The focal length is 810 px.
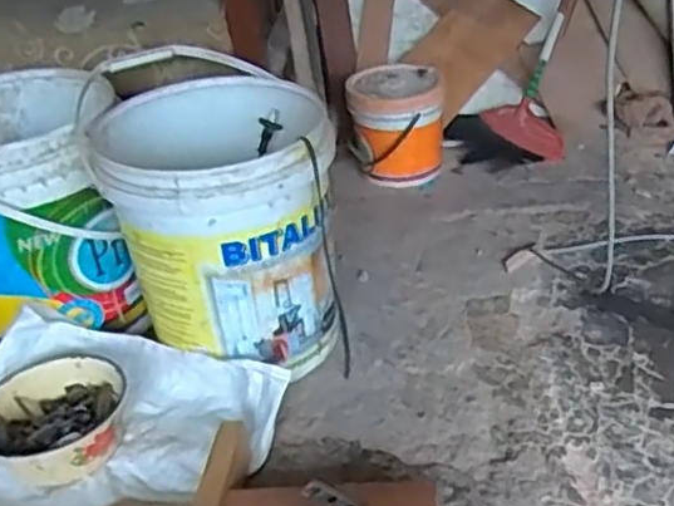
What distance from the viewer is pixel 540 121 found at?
1761 millimetres

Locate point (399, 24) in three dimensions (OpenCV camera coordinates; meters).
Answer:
(0.153, -0.552, 1.972)

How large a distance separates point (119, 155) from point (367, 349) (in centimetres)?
44.5

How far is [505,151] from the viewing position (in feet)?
5.619

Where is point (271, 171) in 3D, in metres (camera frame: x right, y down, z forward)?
(-0.077, -0.099, 1.004)

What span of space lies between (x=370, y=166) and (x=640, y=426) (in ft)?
2.651

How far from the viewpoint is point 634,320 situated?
3.967ft

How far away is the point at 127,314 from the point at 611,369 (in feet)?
2.381

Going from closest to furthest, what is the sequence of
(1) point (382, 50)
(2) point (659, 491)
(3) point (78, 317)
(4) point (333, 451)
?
1. (2) point (659, 491)
2. (4) point (333, 451)
3. (3) point (78, 317)
4. (1) point (382, 50)

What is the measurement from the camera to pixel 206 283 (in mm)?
1068

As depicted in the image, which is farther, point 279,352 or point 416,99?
point 416,99

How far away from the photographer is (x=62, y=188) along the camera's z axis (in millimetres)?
1134

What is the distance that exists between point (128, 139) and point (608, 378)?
74.5 cm

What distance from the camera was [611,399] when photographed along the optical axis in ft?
3.544

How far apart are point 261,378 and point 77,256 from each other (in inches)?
12.67

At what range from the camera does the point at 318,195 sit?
42.48 inches

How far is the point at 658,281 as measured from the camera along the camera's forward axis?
1276 millimetres

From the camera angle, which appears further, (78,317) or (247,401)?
(78,317)

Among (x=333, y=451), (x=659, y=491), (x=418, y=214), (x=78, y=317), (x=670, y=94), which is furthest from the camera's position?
(x=670, y=94)

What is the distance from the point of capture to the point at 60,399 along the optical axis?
3.768 ft

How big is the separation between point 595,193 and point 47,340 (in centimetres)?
100.3

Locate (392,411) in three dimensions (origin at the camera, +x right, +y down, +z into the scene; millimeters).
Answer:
(77, 220, 1127)

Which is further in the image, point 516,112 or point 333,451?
point 516,112
